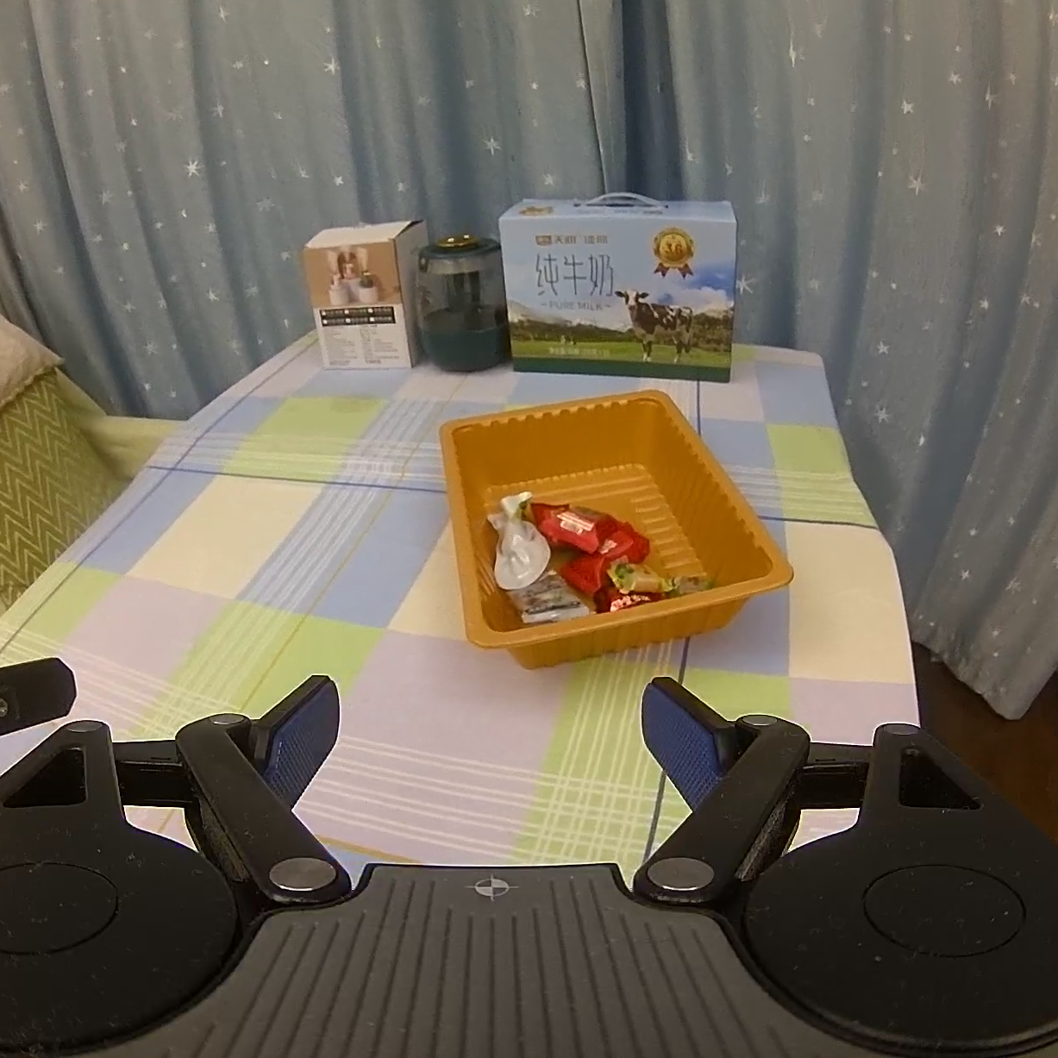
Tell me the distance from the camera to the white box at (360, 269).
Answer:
30.6 inches
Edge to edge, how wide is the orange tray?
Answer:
8.5 inches
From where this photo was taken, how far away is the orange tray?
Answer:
23.9 inches
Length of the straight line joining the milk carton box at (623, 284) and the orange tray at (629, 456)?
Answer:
9.3 inches
